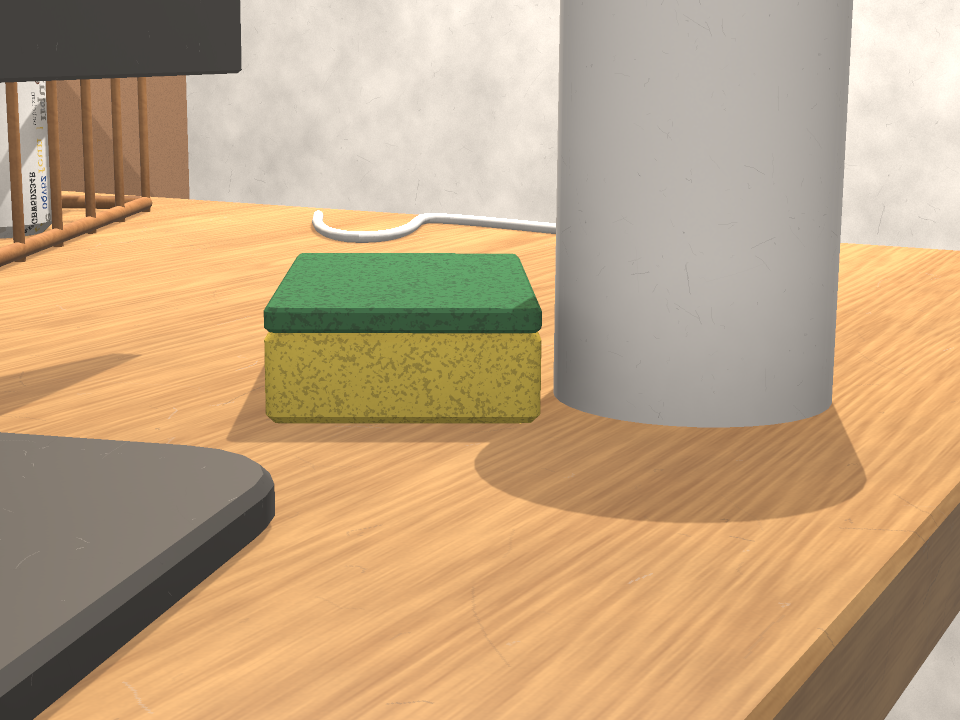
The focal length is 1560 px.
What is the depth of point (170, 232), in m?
0.75
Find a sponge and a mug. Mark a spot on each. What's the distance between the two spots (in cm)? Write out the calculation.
Sponge: pixel (403, 340), depth ≈ 36.7 cm
Mug: pixel (699, 208), depth ≈ 36.1 cm
Gap across the image ≈ 7.5 cm
Depth gap = 36.7 - 36.1 = 0.6 cm
Total distance = √(gap across the image² + depth gap²) = √(7.5² + 0.6²) = 7.5 cm
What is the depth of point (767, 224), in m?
0.36
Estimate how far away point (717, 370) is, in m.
0.37
